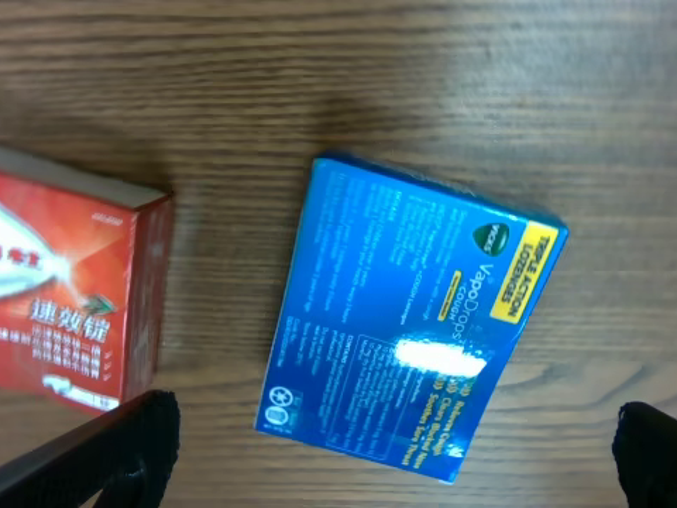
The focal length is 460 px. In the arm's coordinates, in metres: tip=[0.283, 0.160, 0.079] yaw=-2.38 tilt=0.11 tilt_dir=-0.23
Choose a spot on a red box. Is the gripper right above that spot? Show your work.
Red box: at (57, 232)
Going straight down, the gripper lands at: (403, 294)
Error right in the image ≈ -0.114 m
Error up in the image ≈ 0.019 m
Image right, in the arm's axes = (cos(yaw), sin(yaw)) = (cos(-2.38), sin(-2.38)) = (-0.724, -0.690)
Image up, in the arm's axes = (-sin(yaw), cos(yaw)) = (0.690, -0.724)
Move = error right × image right + error up × image up = -0.114 × (-0.724, -0.690) + 0.019 × (0.690, -0.724) = (0.096, 0.065) m
Target = tip + move = (0.283, 0.160) + (0.096, 0.065) = (0.379, 0.225) m
Distance to move = √(0.096² + 0.065²) = 0.116 m
Lined up (within 0.02 m)? 0.116 ≥ 0.02, so no
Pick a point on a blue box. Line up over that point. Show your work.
Blue box: at (423, 265)
Going straight down, the gripper lands at: (403, 294)
Error right in the image ≈ 0.006 m
Error up in the image ≈ 0.011 m
Image right, in the arm's axes = (cos(yaw), sin(yaw)) = (cos(-2.38), sin(-2.38)) = (-0.724, -0.690)
Image up, in the arm's axes = (-sin(yaw), cos(yaw)) = (0.690, -0.724)
Move = error right × image right + error up × image up = 0.006 × (-0.724, -0.690) + 0.011 × (0.690, -0.724) = (0.003, -0.012) m
Target = tip + move = (0.283, 0.160) + (0.003, -0.012) = (0.286, 0.148) m
Distance to move = √(0.003² + (-0.012)²) = 0.012 m
Already lined up (within 0.02 m)? 0.012 < 0.02, so yes
